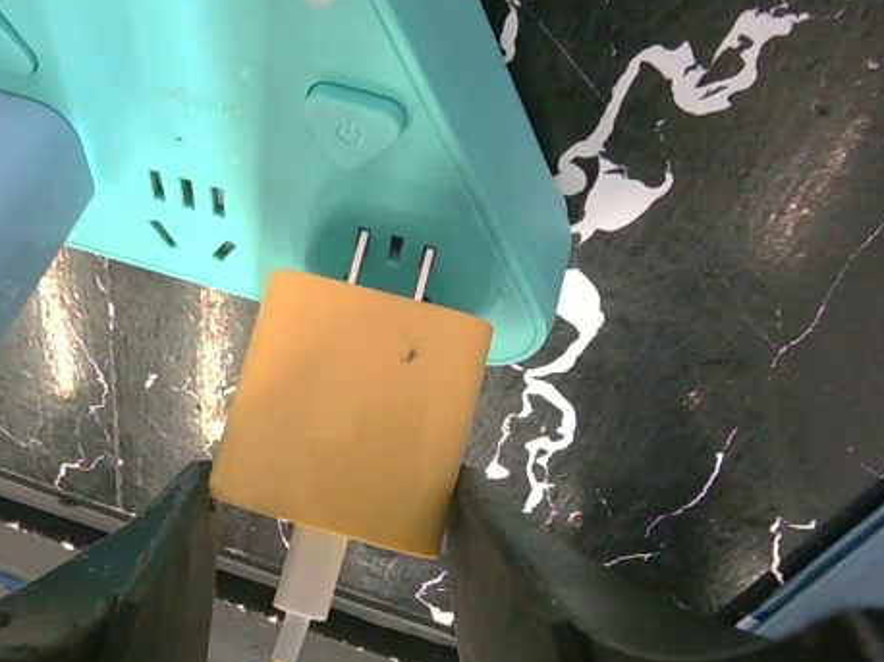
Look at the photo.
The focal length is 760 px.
Q1. Does the yellow block at (350, 413) surpass 2 cm in width?
A1. Yes.

Q2. Let me know the depth of the teal block at (282, 83). [centimeters] Answer in a sentence.
A2. From the viewpoint of this photo, the teal block at (282, 83) is 12.0 cm away.

Q3. i need the depth for the yellow block at (350, 413)
[centimeters] Answer in a sentence.
A3. The yellow block at (350, 413) lies at roughly 12.8 cm from the camera.

